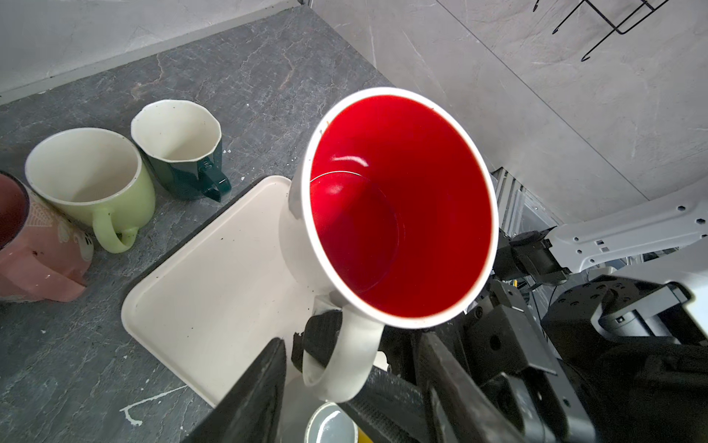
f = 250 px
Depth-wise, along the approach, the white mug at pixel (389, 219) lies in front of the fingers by 70 mm.
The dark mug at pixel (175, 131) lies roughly 334 mm from the fingertips.
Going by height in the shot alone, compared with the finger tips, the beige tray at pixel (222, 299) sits higher.
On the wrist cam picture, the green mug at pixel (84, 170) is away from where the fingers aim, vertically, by 4 mm up.
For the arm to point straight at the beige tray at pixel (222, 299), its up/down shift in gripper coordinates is 156 mm down.
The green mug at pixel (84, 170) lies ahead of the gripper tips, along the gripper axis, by 198 mm.
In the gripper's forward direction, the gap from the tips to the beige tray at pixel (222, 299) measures 182 mm.
